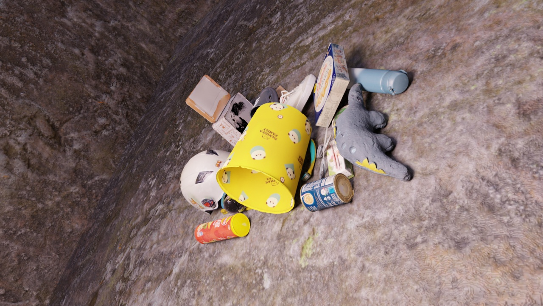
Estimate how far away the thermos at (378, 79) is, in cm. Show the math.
Opposite edges: (349, 80), (408, 82)
Physical size across the view ≈ 16.3 cm
Size in the image = √((408 − 349)² + (82 − 80)²) = 59 px
Focal length ≈ 390 px
Distance from the camera = focal length × physical size / size in the image = 390 × 16.3 / 59 = 107.7 cm
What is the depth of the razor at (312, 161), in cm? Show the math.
Opposite edges: (313, 140), (304, 181)
Physical size across the view ≈ 12.1 cm
Size in the image = √((313 − 304)² + (181 − 140)²) = 42 px
Distance from the camera = focal length × physical size / size in the image = 390 × 12.1 / 42 = 112.4 cm
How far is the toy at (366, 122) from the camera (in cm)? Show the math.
Opposite edges: (357, 83), (402, 180)
Physical size across the view ≈ 26.6 cm
Size in the image = √((402 − 357)² + (180 − 83)²) = 107 px
Distance from the camera = focal length × physical size / size in the image = 390 × 26.6 / 107 = 97.0 cm
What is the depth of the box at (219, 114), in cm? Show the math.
Opposite edges: (197, 84), (245, 127)
Physical size across the view ≈ 24.3 cm
Size in the image = √((245 − 197)² + (127 − 84)²) = 64 px
Distance from the camera = focal length × physical size / size in the image = 390 × 24.3 / 64 = 148.1 cm
